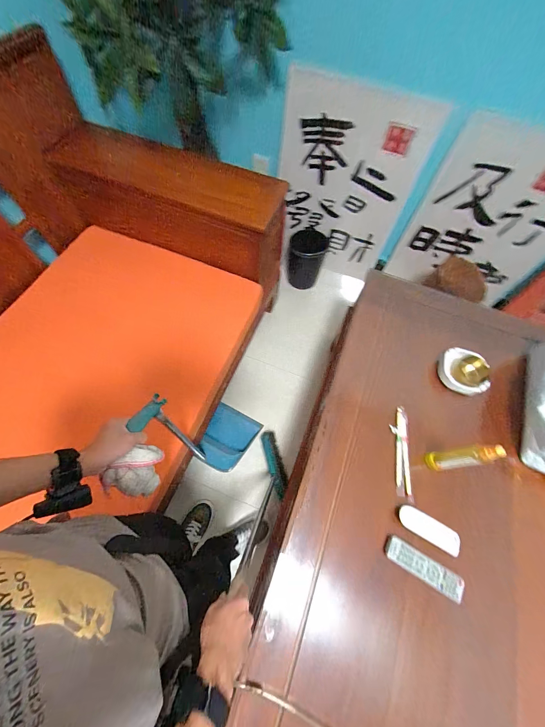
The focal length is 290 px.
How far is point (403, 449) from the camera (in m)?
0.738
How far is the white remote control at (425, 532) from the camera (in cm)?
66.6
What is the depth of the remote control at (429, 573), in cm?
63.4
